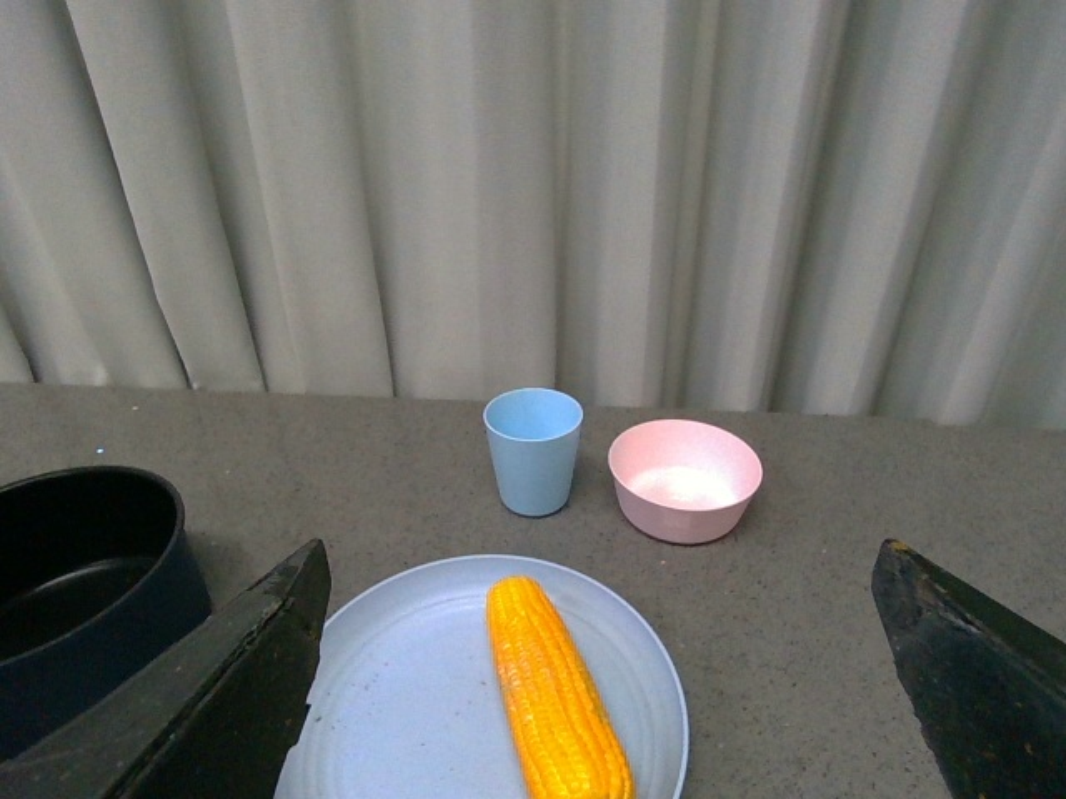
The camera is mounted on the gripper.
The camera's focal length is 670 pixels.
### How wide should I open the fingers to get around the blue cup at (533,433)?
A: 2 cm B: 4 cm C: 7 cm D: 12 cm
C

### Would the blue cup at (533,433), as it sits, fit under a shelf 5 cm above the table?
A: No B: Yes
A

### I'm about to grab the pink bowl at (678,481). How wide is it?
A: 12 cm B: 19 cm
A

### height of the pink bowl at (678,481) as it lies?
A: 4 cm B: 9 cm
A

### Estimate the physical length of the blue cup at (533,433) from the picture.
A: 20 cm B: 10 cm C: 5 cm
B

